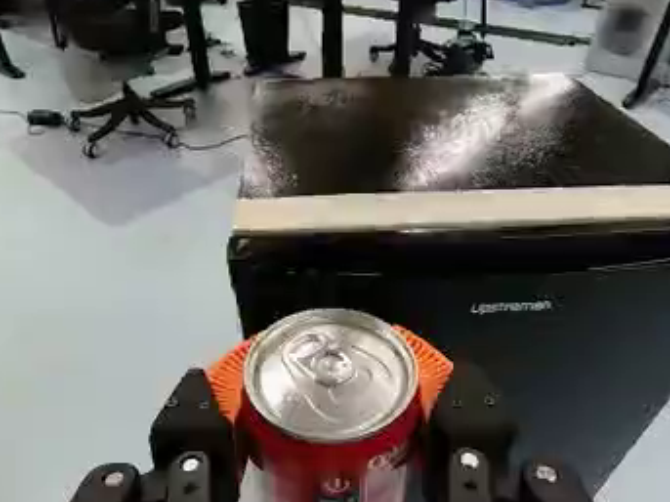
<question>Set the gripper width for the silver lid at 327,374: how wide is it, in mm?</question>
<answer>55 millimeters</answer>
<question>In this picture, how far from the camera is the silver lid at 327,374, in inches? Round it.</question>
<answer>6 inches</answer>
